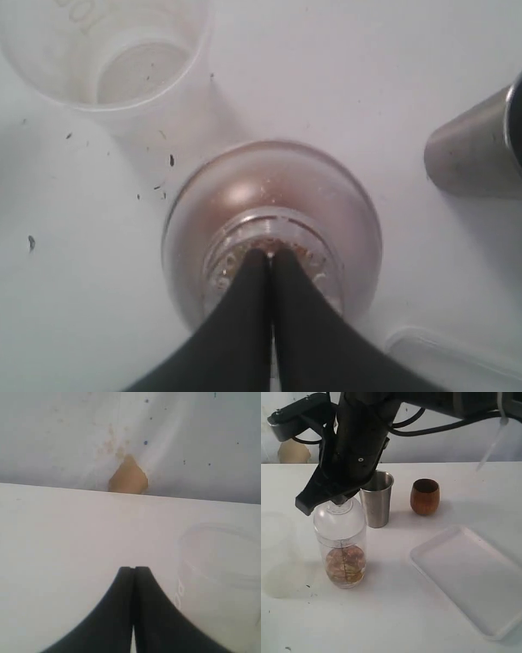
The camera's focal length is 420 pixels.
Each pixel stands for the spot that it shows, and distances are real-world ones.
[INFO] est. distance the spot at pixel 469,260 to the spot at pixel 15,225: 0.35m
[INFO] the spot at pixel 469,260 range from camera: 0.34m
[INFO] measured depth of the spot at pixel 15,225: 0.31m
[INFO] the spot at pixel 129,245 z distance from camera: 0.32m
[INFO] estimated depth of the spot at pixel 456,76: 0.35m
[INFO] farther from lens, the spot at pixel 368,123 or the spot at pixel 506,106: the spot at pixel 368,123
